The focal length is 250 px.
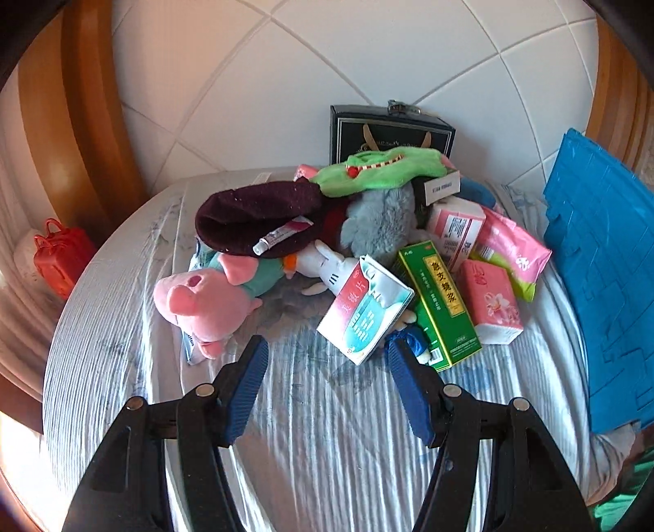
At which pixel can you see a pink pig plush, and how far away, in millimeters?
(204, 295), 250 millimeters

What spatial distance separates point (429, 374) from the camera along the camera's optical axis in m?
0.086

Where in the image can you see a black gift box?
[388,131]

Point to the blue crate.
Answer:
(604,266)

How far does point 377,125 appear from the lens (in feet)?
1.462

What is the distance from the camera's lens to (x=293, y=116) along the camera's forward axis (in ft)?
1.754

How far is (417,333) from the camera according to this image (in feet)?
0.891

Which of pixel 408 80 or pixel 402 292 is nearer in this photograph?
pixel 402 292

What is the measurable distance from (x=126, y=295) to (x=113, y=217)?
45.2 centimetres

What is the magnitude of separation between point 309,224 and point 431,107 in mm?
507

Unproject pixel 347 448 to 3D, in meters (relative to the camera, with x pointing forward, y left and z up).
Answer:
(0.223, -0.024, -0.184)

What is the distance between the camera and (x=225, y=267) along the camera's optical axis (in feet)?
0.893

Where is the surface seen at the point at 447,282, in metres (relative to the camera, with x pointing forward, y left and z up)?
(0.282, -0.149, -0.008)

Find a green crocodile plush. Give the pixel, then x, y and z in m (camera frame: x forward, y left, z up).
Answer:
(384, 170), at (0.295, -0.075, 0.135)

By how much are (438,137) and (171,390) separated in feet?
2.175

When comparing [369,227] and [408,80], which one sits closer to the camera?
[369,227]

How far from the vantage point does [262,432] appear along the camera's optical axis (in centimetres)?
23.3

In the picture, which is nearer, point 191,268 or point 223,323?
point 223,323

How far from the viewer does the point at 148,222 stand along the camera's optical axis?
1.597ft

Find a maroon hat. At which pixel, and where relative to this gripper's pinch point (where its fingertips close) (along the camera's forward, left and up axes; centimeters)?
[254,216], offset (15.4, 8.4, 10.5)

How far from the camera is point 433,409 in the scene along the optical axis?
6.9cm

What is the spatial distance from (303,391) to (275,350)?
0.207ft

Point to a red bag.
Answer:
[61, 254]
